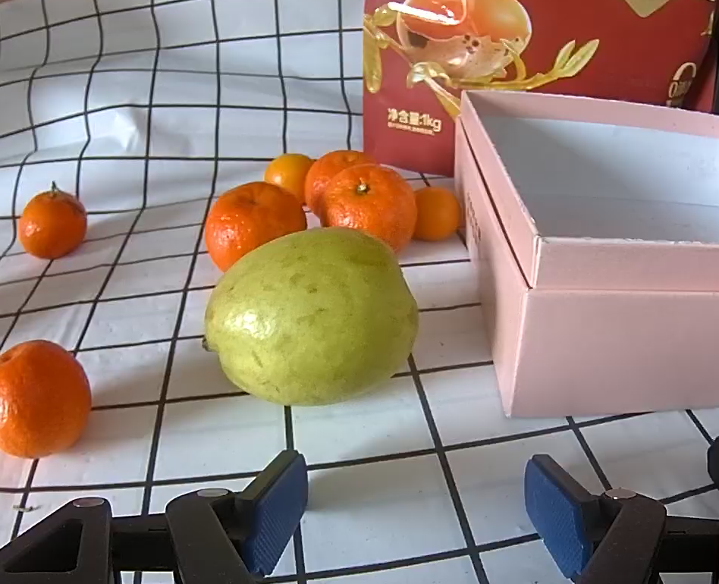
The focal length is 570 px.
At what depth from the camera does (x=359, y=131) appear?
0.404 metres

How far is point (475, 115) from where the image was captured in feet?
0.860

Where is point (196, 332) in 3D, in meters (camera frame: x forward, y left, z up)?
(0.237, 0.070, -0.017)

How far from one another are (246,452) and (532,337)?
9.8 centimetres

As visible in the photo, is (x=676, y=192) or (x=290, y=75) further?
(x=290, y=75)

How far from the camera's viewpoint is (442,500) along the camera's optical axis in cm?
15.8

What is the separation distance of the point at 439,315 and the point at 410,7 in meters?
0.215

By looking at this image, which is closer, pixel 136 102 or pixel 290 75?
pixel 136 102

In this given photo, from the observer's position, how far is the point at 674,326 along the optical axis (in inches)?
6.30

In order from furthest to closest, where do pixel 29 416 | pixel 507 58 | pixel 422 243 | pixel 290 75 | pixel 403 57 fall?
pixel 290 75 → pixel 403 57 → pixel 507 58 → pixel 422 243 → pixel 29 416

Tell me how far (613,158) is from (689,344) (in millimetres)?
194

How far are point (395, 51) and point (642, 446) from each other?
29.1 centimetres

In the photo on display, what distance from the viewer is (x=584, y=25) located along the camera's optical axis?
30.4 centimetres

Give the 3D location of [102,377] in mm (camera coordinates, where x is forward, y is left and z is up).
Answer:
(214, 106, -33)

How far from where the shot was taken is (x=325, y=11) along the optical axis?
0.394m

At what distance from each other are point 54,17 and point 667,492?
1.629 ft

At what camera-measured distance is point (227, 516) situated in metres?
0.096

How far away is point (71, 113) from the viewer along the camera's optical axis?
0.347 meters

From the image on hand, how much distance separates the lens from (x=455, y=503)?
15.7 cm

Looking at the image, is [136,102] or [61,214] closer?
[61,214]

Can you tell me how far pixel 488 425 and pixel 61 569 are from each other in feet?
0.469

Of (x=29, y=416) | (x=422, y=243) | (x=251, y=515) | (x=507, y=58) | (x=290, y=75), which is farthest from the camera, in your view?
(x=290, y=75)

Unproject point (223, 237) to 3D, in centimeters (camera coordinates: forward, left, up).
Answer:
(24.9, 6.1, 2.5)
